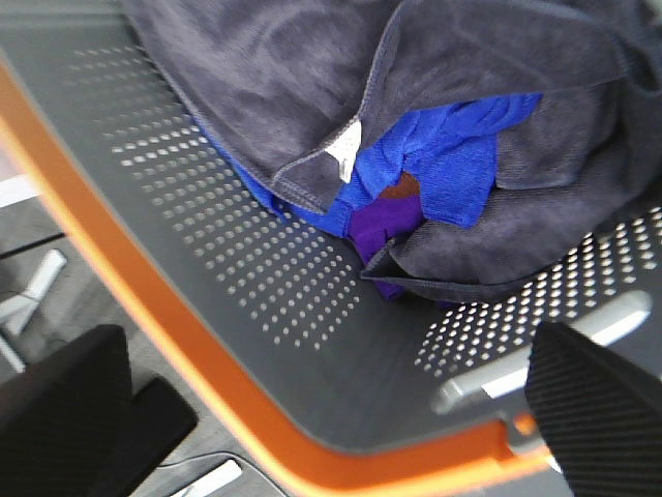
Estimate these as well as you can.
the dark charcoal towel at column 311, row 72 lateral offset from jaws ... Left by 0.7 centimeters.
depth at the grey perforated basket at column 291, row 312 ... 33.4 centimeters.
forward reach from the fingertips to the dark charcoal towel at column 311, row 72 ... 22.5 centimeters.
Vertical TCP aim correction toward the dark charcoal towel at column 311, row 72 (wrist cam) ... Up.
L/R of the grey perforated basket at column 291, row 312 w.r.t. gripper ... Left.
